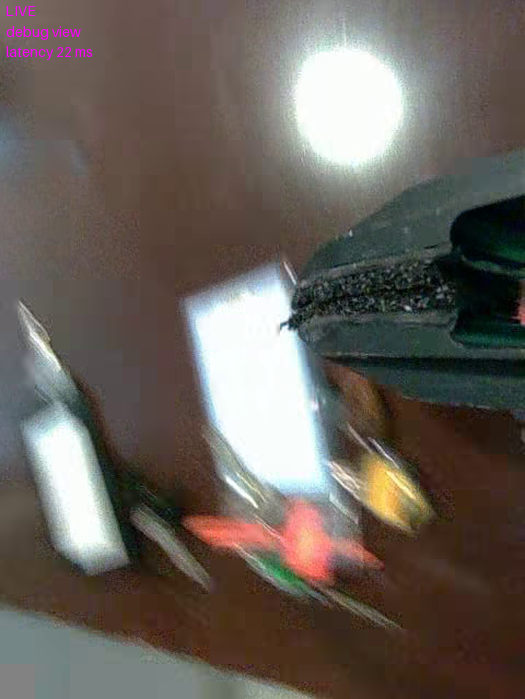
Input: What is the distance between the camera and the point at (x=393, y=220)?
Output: approximately 7.7 cm
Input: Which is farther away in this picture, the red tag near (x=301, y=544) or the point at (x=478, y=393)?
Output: the red tag near (x=301, y=544)
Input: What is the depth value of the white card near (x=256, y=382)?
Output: approximately 18.5 cm
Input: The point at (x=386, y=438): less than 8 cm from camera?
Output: no
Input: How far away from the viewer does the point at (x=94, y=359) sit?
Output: approximately 24.9 cm
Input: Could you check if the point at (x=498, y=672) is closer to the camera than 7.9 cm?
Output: no
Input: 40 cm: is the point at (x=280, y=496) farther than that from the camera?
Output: no
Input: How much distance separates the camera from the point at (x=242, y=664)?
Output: approximately 21.2 cm
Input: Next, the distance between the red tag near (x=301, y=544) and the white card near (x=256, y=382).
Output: approximately 6.8 cm
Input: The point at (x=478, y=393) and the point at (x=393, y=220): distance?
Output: approximately 3.2 cm
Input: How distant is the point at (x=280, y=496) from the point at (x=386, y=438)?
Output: approximately 5.4 cm
